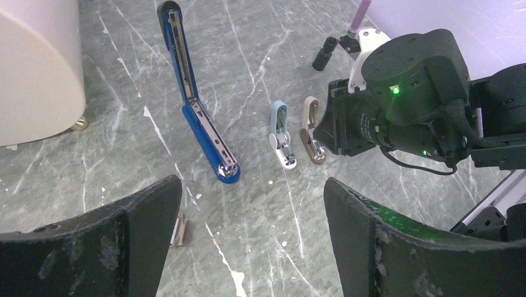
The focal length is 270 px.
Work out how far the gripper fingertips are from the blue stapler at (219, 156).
~25.7 cm
